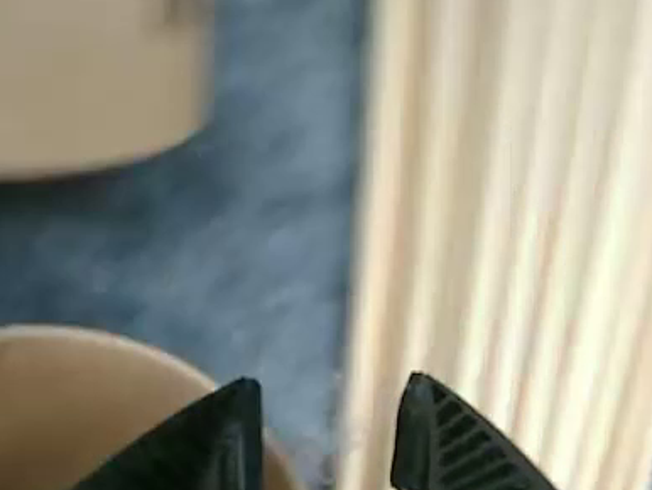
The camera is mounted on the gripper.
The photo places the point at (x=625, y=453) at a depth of 6.3 inches.
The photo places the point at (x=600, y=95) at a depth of 5.4 inches.
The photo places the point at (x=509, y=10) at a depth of 5.2 inches.
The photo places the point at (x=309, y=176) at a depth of 5.7 inches.
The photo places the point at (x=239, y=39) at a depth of 5.4 inches.
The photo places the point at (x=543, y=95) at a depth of 5.4 inches.
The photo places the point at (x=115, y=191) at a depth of 5.6 inches.
